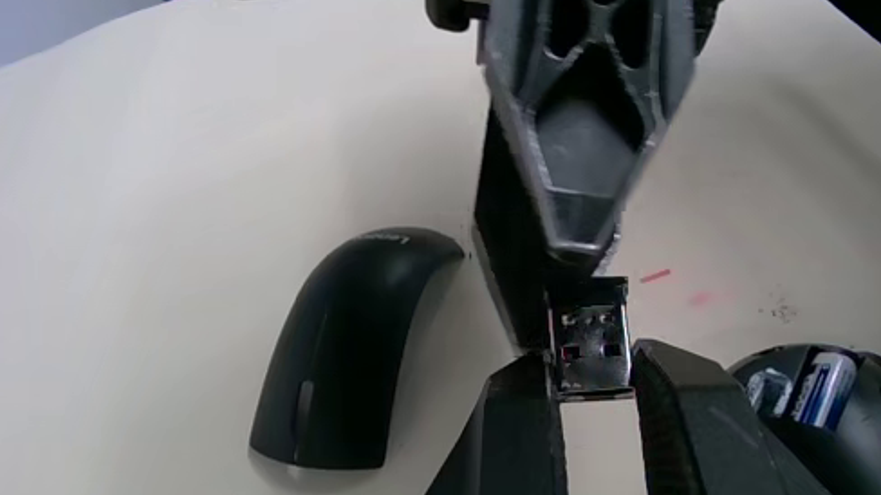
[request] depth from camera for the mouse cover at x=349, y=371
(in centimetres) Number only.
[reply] 25.1
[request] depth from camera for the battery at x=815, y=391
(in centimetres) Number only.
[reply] 19.0
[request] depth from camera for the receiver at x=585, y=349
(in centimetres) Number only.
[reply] 10.8
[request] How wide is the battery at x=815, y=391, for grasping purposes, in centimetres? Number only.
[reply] 1.1
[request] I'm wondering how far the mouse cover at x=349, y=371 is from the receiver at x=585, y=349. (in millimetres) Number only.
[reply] 161
